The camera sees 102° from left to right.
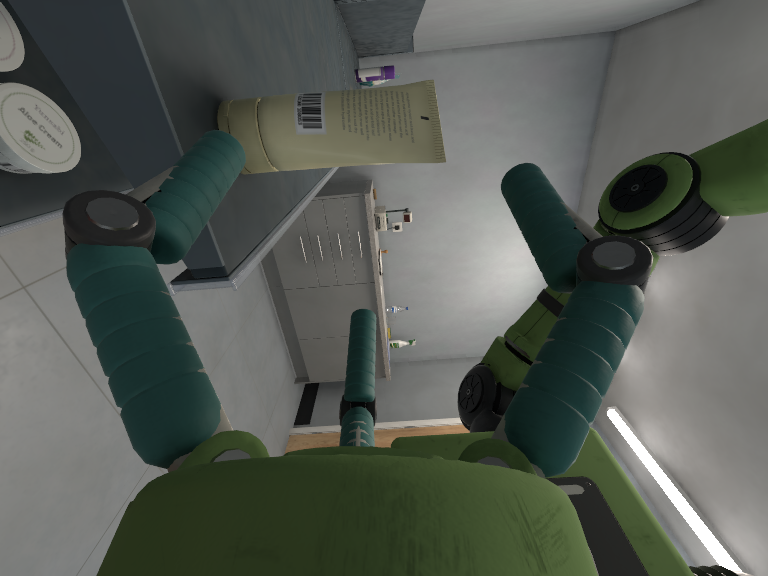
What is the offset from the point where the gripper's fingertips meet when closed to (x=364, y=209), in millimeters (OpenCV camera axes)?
(-129, -515, 1997)

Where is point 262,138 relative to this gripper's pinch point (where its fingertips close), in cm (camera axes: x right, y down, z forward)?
(-6.9, -6.8, 6.2)

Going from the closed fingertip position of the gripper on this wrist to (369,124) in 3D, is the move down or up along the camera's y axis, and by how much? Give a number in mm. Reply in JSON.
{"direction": "up", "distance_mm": 78}

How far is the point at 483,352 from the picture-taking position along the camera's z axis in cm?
336.0

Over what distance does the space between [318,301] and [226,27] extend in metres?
2.329

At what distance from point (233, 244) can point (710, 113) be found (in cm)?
225.7

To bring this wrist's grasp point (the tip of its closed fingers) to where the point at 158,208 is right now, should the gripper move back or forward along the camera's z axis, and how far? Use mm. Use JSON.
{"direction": "back", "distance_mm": 58}

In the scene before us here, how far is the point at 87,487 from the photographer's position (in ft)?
3.238

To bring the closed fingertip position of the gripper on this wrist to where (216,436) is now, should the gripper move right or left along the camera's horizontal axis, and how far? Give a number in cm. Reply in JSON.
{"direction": "left", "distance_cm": 2.3}

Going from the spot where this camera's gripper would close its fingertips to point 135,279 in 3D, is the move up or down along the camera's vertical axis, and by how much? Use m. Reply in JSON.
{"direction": "down", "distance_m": 0.022}

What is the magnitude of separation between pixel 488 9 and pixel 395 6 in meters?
0.673

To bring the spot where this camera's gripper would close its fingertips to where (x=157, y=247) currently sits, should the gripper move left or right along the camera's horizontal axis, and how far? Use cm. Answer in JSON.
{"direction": "left", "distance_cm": 4.6}

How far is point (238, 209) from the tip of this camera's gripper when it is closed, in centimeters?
12.4

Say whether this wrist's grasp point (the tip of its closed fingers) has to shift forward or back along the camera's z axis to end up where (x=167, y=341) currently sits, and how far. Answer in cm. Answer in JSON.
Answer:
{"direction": "back", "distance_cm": 7.2}

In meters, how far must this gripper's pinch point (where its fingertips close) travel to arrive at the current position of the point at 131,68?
0.127

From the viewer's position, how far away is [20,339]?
0.844m

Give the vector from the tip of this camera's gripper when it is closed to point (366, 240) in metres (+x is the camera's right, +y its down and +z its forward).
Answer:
(-0.121, -0.319, 2.106)

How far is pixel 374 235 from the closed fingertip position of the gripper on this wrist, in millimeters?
2076

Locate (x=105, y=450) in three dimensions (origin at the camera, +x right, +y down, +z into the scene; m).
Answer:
(-0.948, 0.553, 1.055)

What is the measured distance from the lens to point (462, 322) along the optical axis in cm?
316.5
